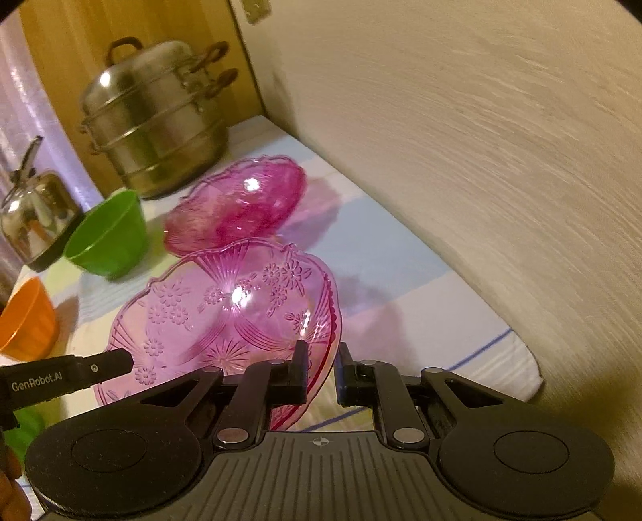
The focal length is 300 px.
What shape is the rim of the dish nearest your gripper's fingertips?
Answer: It is rounded with a wavy, scalloped edge.
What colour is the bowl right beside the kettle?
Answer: Bright green
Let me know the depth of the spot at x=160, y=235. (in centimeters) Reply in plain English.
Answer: The spot at x=160, y=235 appears at a camera distance of 41.6 centimetres.
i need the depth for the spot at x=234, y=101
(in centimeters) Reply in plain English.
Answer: In camera coordinates, the spot at x=234, y=101 has a depth of 65.8 centimetres.
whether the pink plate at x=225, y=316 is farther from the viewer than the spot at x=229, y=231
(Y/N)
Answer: N
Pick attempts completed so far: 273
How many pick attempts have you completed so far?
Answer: I have completed 273 pick attempts so far.
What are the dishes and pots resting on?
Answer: A table with a checked cloth
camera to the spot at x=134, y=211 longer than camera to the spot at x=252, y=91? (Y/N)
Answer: N
